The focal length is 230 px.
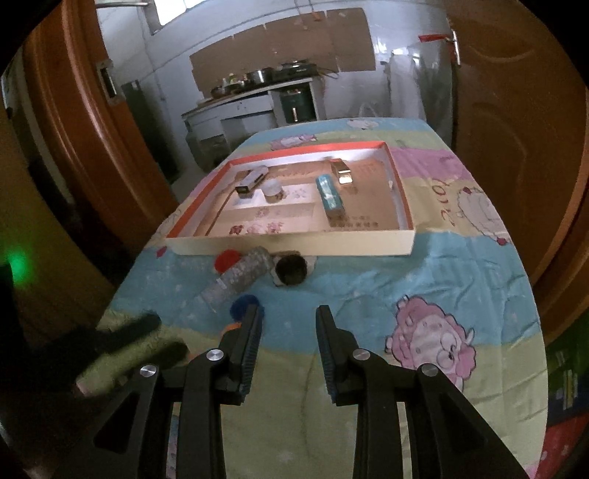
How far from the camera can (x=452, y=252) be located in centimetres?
19.3

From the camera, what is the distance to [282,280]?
0.22m

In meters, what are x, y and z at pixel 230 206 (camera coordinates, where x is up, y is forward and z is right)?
(0.073, 0.345, -0.094)

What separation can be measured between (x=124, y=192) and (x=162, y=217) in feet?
0.32

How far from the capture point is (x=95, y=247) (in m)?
0.26

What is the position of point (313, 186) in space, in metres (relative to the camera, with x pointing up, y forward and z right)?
(0.097, 0.324, 0.034)

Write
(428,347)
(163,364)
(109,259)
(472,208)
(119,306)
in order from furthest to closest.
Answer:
(109,259) → (119,306) → (472,208) → (428,347) → (163,364)

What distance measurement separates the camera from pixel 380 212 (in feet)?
0.84

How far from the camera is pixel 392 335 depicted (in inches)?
6.22

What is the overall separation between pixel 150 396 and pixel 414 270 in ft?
0.70

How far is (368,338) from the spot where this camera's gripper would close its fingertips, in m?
0.07

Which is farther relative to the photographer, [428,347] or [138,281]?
[138,281]

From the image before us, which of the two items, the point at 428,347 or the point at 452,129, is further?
the point at 452,129

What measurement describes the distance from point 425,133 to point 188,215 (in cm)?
54.8

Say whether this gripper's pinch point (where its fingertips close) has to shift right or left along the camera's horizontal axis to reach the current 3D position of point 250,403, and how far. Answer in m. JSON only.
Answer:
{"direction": "left", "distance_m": 0.032}

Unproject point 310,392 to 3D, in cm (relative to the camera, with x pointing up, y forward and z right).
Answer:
(-10.3, 14.4, 1.4)

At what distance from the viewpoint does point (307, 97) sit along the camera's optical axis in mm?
1477

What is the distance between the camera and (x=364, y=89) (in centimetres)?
157.6

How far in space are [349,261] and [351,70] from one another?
83.29 inches

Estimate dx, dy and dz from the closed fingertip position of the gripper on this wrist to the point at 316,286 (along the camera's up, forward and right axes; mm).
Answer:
(5, 80, 23)

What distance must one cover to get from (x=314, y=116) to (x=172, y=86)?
180.8 centimetres

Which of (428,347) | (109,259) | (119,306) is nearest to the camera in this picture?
(428,347)

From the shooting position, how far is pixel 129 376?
91mm

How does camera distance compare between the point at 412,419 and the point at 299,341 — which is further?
the point at 299,341

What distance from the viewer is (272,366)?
0.17 meters

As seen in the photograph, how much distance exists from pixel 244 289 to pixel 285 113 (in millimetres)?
1812

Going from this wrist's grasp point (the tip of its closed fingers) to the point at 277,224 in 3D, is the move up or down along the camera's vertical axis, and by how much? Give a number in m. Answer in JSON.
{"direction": "up", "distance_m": 0.071}
